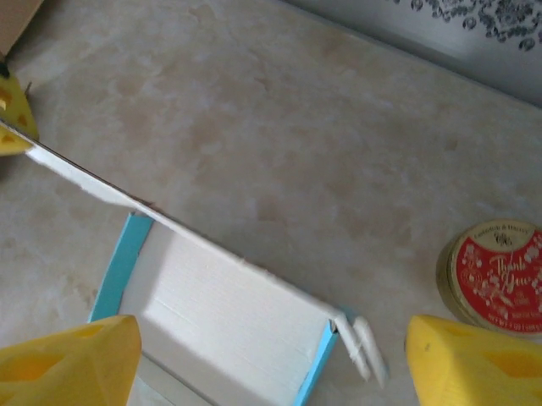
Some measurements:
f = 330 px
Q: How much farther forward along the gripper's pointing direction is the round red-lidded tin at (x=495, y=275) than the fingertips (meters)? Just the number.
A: 0.151
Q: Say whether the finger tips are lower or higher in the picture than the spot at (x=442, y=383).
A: higher
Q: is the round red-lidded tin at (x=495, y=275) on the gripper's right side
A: yes
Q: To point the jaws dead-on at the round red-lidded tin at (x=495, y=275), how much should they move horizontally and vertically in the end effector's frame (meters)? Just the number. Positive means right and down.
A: 0.186, 0.097
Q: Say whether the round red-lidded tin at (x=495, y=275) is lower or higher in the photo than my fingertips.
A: higher
